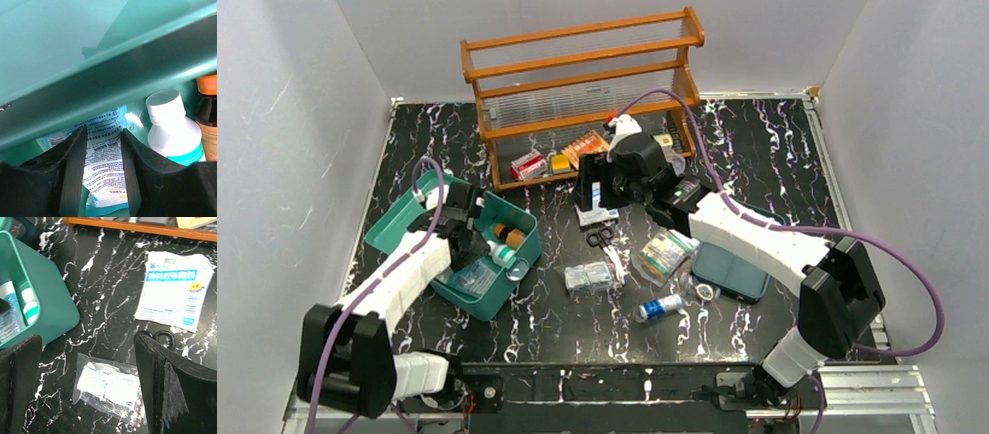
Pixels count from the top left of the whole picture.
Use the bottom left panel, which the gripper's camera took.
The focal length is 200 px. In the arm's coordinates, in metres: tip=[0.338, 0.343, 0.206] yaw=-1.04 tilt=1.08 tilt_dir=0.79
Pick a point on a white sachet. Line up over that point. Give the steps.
White sachet: pixel (175, 289)
Going straight down, the gripper lands at: (139, 341)
Offset right in the picture ≈ 0.060 m
Offset up in the picture ≈ 0.075 m
Picture right, in the arm's axes = (cos(yaw), sin(yaw)) = (cos(-1.04), sin(-1.04)) = (0.506, -0.862)
Picture up, in the arm's axes = (-sin(yaw), cos(yaw)) = (0.862, 0.506)
Move = offset right * picture right + offset up * picture up = 0.060 * (0.506, -0.862) + 0.075 * (0.862, 0.506) = (0.095, -0.014) m
Goal = tip + move = (0.338, 0.343) + (0.095, -0.014) = (0.433, 0.329) m
Distance to move = sqrt(0.095^2 + (-0.014)^2) = 0.096 m
Lined up before the move (within 0.02 m)? 0.096 >= 0.02, so no
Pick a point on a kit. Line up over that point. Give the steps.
Kit: pixel (46, 294)
Going straight down, the gripper lands at: (139, 341)
Offset right in the picture ≈ -0.108 m
Offset up in the picture ≈ 0.065 m
Picture right, in the arm's axes = (cos(yaw), sin(yaw)) = (cos(-1.04), sin(-1.04)) = (0.506, -0.862)
Picture up, in the arm's axes = (-sin(yaw), cos(yaw)) = (0.862, 0.506)
Move = offset right * picture right + offset up * picture up = -0.108 * (0.506, -0.862) + 0.065 * (0.862, 0.506) = (0.001, 0.126) m
Goal = tip + move = (0.338, 0.343) + (0.001, 0.126) = (0.339, 0.469) m
Distance to move = sqrt(0.001^2 + 0.126^2) = 0.126 m
Lined up before the move (within 0.02 m)? 0.126 >= 0.02, so no
